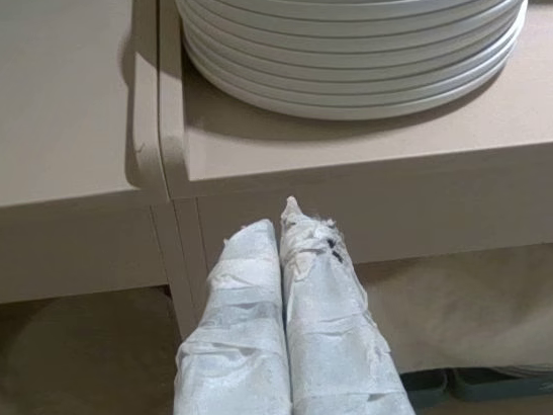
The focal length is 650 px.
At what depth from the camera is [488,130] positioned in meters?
0.420

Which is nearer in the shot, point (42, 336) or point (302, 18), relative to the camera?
point (302, 18)

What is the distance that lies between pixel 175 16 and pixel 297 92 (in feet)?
0.453

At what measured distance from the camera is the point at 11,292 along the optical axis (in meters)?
0.444

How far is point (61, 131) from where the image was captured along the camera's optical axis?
1.426 ft

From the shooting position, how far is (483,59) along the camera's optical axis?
1.395ft

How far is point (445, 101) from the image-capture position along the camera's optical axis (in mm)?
426

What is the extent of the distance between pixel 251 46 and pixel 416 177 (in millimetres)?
130

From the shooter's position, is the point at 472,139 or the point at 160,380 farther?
the point at 160,380

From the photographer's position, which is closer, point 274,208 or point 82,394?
point 274,208

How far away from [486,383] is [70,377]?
1.674 ft

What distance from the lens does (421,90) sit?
410 millimetres

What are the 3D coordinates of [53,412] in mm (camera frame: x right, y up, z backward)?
(-269, -245, -732)

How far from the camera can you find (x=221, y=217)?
1.366 feet

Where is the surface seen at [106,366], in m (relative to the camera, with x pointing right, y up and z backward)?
(-0.213, -0.199, -0.775)

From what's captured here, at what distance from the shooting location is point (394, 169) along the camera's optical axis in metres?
0.406

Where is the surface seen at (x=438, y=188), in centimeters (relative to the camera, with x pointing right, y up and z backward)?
(10.2, 1.1, -42.4)

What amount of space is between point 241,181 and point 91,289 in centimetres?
14.5

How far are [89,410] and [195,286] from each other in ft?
1.178

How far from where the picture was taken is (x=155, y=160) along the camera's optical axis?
1.253ft

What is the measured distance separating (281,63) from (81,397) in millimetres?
525

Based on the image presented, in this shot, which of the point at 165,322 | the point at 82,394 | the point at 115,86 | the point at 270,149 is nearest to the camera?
the point at 270,149

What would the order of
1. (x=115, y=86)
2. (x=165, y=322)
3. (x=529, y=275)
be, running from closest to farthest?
1. (x=115, y=86)
2. (x=529, y=275)
3. (x=165, y=322)
